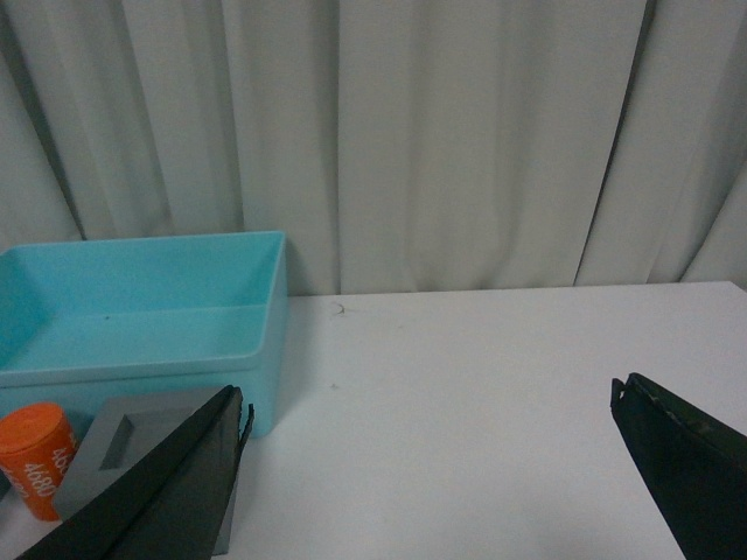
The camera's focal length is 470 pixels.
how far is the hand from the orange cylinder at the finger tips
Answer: 337 mm.
